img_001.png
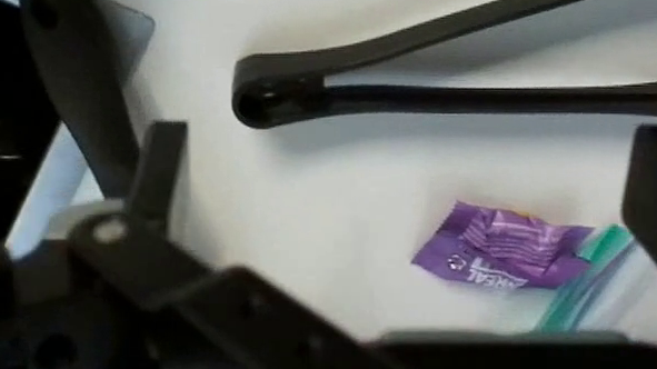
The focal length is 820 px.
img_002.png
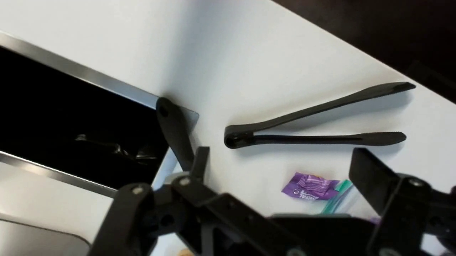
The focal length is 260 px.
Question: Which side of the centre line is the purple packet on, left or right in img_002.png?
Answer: Right.

